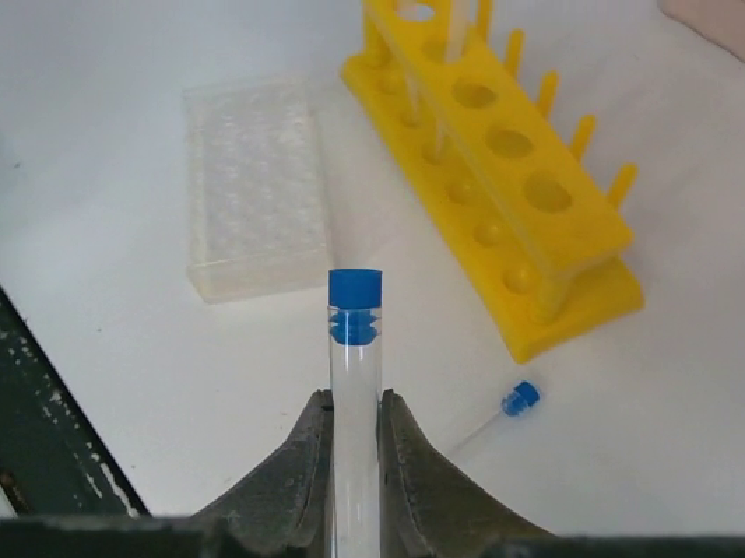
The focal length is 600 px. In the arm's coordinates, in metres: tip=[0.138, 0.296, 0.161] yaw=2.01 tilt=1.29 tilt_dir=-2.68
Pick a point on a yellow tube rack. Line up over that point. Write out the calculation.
Yellow tube rack: pixel (531, 224)
Spot straight below the gripper: (359, 404)
Error right in the image ≈ 0.065 m
Error up in the image ≈ 0.096 m
Image right, in the arm's axes = (cos(yaw), sin(yaw)) = (cos(2.01), sin(2.01)) = (-0.425, 0.905)
Image up, in the arm's axes = (-sin(yaw), cos(yaw)) = (-0.905, -0.425)
Move = error right * image right + error up * image up = 0.065 * (-0.425, 0.905) + 0.096 * (-0.905, -0.425) = (-0.115, 0.018) m
Goal = tip + move = (0.138, 0.296) + (-0.115, 0.018) = (0.023, 0.314) m
Length of the move = sqrt((-0.115)^2 + 0.018^2) = 0.116 m
Lined up already (within 0.02 m)? 0.116 >= 0.02, so no
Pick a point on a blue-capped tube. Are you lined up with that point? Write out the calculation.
Blue-capped tube: pixel (354, 283)
Spot straight below the gripper: (359, 404)
Error right in the image ≈ 0.000 m
Error up in the image ≈ 0.021 m
Image right, in the arm's axes = (cos(yaw), sin(yaw)) = (cos(2.01), sin(2.01)) = (-0.425, 0.905)
Image up, in the arm's axes = (-sin(yaw), cos(yaw)) = (-0.905, -0.425)
Move = error right * image right + error up * image up = 0.000 * (-0.425, 0.905) + 0.021 * (-0.905, -0.425) = (-0.019, -0.009) m
Goal = tip + move = (0.138, 0.296) + (-0.019, -0.009) = (0.119, 0.287) m
Length of the move = sqrt((-0.019)^2 + (-0.009)^2) = 0.021 m
Lined up (within 0.02 m)? 0.021 >= 0.02, so no
